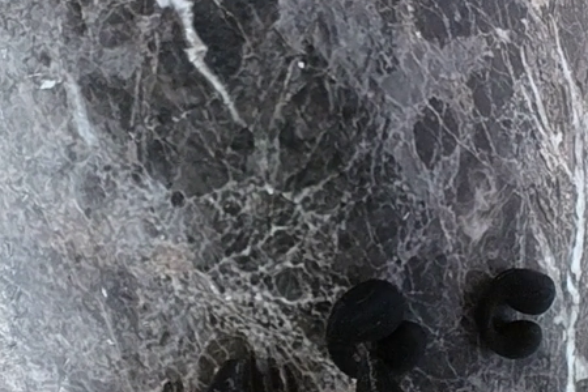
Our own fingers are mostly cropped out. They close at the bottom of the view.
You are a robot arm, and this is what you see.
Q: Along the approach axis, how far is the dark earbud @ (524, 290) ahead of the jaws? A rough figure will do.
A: 0.02 m
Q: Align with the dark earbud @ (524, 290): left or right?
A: right
